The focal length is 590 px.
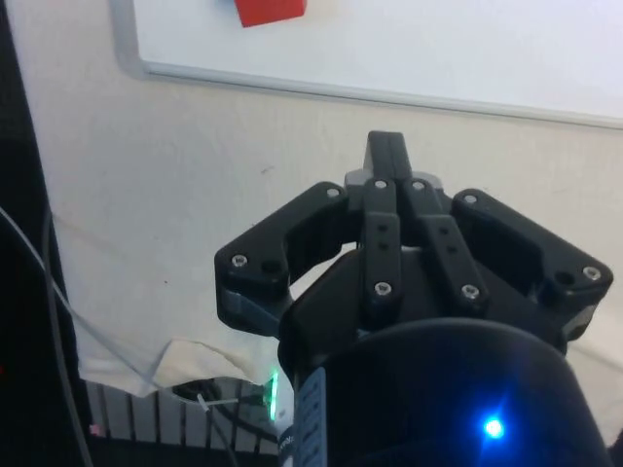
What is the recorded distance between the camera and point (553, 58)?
20.04 inches

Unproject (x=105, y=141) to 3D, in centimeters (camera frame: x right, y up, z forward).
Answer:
(-20.3, 10.0, 58.2)

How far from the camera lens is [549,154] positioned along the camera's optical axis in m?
0.576

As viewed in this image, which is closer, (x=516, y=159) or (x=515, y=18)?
(x=515, y=18)

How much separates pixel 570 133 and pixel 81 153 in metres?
0.473

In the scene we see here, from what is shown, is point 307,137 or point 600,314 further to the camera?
point 600,314

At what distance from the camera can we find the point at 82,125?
0.569 meters

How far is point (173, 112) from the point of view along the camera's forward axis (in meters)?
0.558

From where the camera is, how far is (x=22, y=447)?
1.011 metres

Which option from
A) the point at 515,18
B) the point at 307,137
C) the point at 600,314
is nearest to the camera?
the point at 515,18

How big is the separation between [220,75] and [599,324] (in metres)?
0.546

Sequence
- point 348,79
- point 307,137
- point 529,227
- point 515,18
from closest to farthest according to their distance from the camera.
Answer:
point 529,227 → point 515,18 → point 348,79 → point 307,137

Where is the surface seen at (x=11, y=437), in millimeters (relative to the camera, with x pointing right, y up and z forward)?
(-513, -329, 1013)

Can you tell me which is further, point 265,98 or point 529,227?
point 265,98

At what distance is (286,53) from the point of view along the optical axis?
512 mm

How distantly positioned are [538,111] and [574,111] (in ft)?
0.105

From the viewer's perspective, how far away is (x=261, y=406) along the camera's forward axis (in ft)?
2.882

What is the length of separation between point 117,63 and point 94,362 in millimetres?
454

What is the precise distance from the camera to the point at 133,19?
495mm

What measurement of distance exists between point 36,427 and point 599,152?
969 mm

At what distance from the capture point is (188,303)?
28.95 inches

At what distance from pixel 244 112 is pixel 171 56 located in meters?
0.081

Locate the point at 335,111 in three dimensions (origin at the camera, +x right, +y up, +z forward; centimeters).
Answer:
(2.1, 12.4, 55.3)
